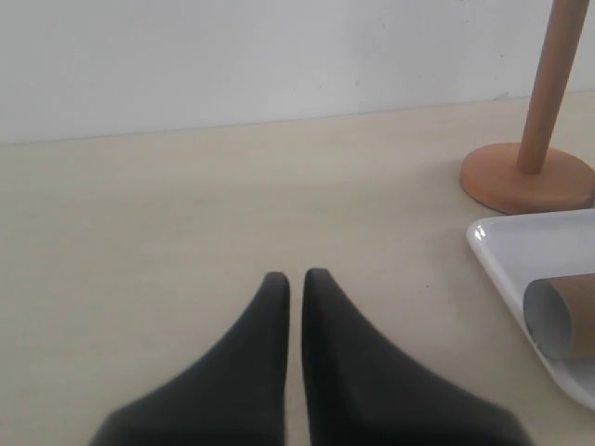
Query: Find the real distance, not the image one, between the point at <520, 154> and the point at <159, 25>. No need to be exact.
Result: 460 mm.
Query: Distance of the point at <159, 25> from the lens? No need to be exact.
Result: 594 mm.
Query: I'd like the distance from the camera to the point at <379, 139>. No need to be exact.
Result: 609 mm.
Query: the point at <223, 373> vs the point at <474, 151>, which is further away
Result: The point at <474, 151>.
